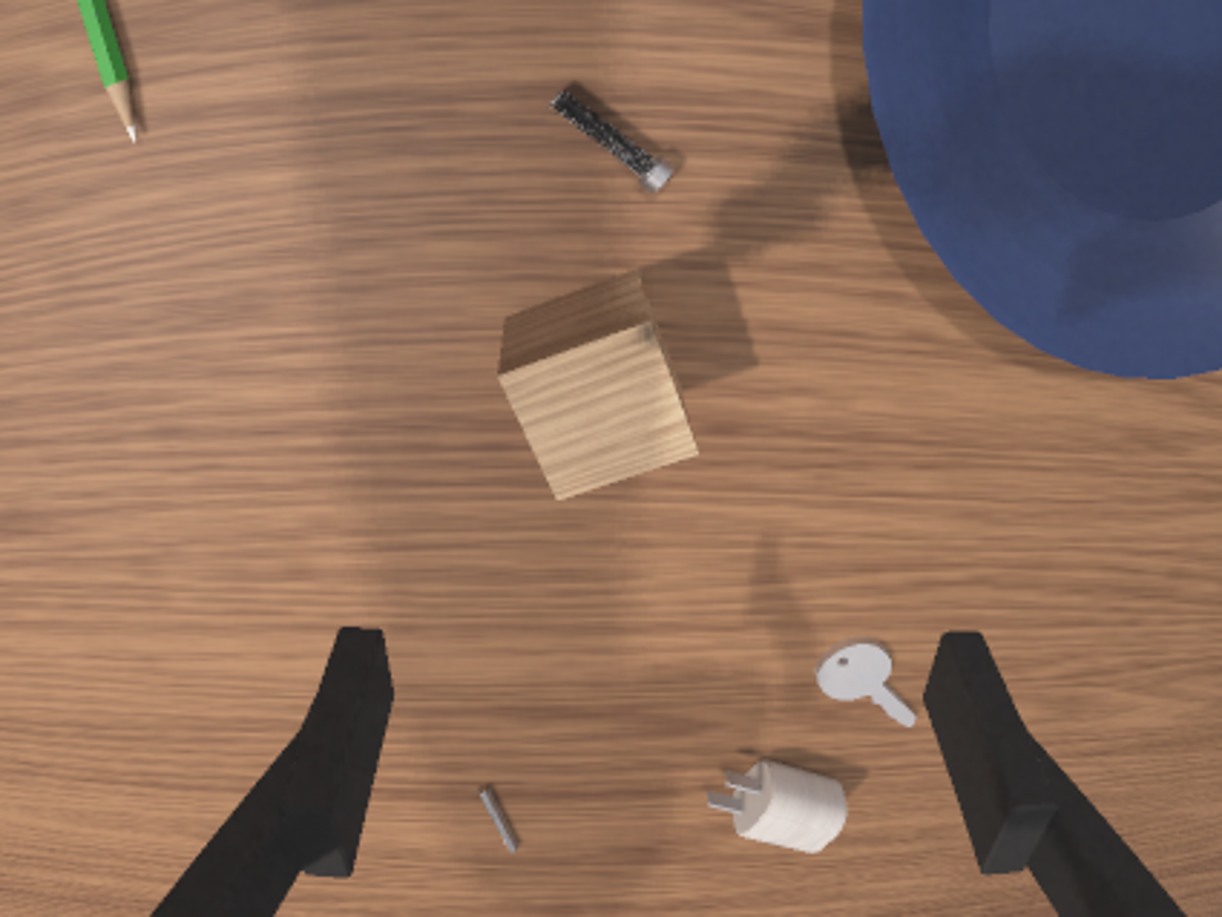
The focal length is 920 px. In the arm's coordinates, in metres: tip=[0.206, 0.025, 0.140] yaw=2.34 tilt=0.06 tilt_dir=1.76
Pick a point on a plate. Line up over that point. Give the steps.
Plate: pixel (1148, 107)
Spot straight below the gripper: (625, 389)
Error right in the image ≈ 0.140 m
Error up in the image ≈ 0.074 m
Image right, in the arm's axes = (cos(yaw), sin(yaw)) = (cos(2.34), sin(2.34)) = (-0.696, 0.718)
Image up, in the arm's axes = (-sin(yaw), cos(yaw)) = (-0.718, -0.696)
Move = error right × image right + error up × image up = 0.140 × (-0.696, 0.718) + 0.074 × (-0.718, -0.696) = (-0.151, 0.049) m
Goal = tip + move = (0.206, 0.025) + (-0.151, 0.049) = (0.055, 0.074) m
Length of the move = √((-0.151)² + 0.049²) = 0.159 m
Lined up already (within 0.02 m)? 0.159 ≥ 0.02, so no
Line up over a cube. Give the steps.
Cube: pixel (593, 386)
Spot straight below the gripper: (625, 389)
Error right in the image ≈ -0.006 m
Error up in the image ≈ 0.001 m
Image right, in the arm's axes = (cos(yaw), sin(yaw)) = (cos(2.34), sin(2.34)) = (-0.696, 0.718)
Image up, in the arm's axes = (-sin(yaw), cos(yaw)) = (-0.718, -0.696)
Move = error right × image right + error up × image up = -0.006 × (-0.696, 0.718) + 0.001 × (-0.718, -0.696) = (0.003, -0.005) m
Goal = tip + move = (0.206, 0.025) + (0.003, -0.005) = (0.209, 0.020) m
Length of the move = √(0.003² + (-0.005)²) = 0.006 m
Lined up already (within 0.02 m)? 0.006 < 0.02, so yes
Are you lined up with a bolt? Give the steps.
Bolt: pixel (613, 142)
Spot straight below the gripper: (625, 389)
Error right in the image ≈ -0.001 m
Error up in the image ≈ 0.051 m
Image right, in the arm's axes = (cos(yaw), sin(yaw)) = (cos(2.34), sin(2.34)) = (-0.696, 0.718)
Image up, in the arm's axes = (-sin(yaw), cos(yaw)) = (-0.718, -0.696)
Move = error right × image right + error up × image up = -0.001 × (-0.696, 0.718) + 0.051 × (-0.718, -0.696) = (-0.036, -0.036) m
Goal = tip + move = (0.206, 0.025) + (-0.036, -0.036) = (0.170, -0.011) m
Length of the move = √((-0.036)² + (-0.036)²) = 0.051 m
Lined up (within 0.02 m)? 0.051 ≥ 0.02, so no
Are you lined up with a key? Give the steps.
Key: pixel (861, 676)
Spot straight below the gripper: (625, 389)
Error right in the image ≈ 0.088 m
Error up in the image ≈ -0.124 m
Image right, in the arm's axes = (cos(yaw), sin(yaw)) = (cos(2.34), sin(2.34)) = (-0.696, 0.718)
Image up, in the arm's axes = (-sin(yaw), cos(yaw)) = (-0.718, -0.696)
Move = error right × image right + error up × image up = 0.088 × (-0.696, 0.718) + (-0.124) × (-0.718, -0.696) = (0.028, 0.149) m
Goal = tip + move = (0.206, 0.025) + (0.028, 0.149) = (0.234, 0.174) m
Length of the move = √(0.028² + 0.149²) = 0.152 m
Lined up (within 0.02 m)? 0.152 ≥ 0.02, so no
